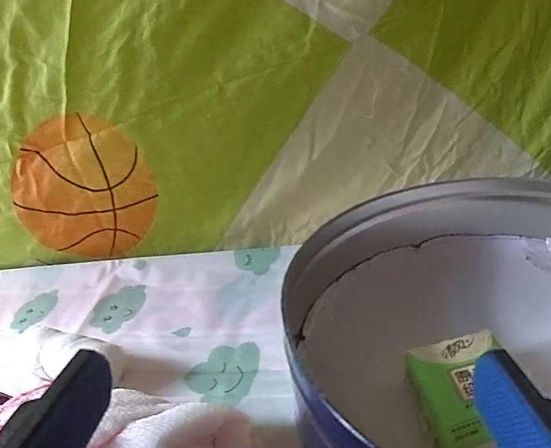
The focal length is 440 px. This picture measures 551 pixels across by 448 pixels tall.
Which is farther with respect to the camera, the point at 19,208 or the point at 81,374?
the point at 19,208

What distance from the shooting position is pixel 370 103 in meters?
0.338

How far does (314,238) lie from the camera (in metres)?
0.256

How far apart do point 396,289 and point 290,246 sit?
0.125 m

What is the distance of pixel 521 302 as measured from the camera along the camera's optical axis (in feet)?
0.852

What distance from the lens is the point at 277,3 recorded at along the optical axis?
28.8 centimetres

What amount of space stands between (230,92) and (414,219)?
169 mm

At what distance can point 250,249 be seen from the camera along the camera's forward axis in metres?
0.389

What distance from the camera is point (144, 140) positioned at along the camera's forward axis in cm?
33.8

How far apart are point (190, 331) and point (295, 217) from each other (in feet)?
0.475

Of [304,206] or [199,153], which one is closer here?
[199,153]

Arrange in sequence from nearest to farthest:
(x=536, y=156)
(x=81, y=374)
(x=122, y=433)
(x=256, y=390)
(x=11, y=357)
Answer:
(x=81, y=374), (x=122, y=433), (x=256, y=390), (x=11, y=357), (x=536, y=156)

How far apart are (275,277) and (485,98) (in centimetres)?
23.6

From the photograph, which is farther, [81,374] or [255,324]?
[255,324]

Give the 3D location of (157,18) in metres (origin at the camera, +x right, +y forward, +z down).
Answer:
(-0.088, 0.288, -0.151)

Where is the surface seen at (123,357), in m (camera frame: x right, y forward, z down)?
(-0.100, 0.265, 0.087)

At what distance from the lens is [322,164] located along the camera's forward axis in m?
0.366

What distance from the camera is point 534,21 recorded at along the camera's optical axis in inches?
11.64

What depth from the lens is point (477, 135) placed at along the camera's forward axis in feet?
1.137

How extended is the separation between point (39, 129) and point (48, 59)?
0.061 m

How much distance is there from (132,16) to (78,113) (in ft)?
0.300

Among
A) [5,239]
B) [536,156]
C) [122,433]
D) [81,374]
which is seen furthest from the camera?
[5,239]

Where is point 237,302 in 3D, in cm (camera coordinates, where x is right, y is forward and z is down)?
(-2.9, 32.7, 6.0)
